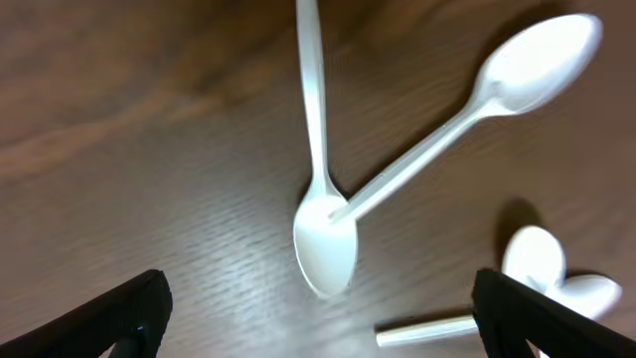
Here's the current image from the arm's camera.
Measured left/right from the fingertips, the white handle at (447, 328) sits 8.8cm right.
The hand-frame displacement from the fingertips to the white utensil at (538, 63) is 12.1cm right, 5.5cm up and 11.4cm forward.
Along the tool axis, the white handle at (447, 328) sits beyond the tool tip by 8.2cm.
The up/down move of the end effector in its own frame that lines it up with the white handle at (447, 328) is 11.0cm down.
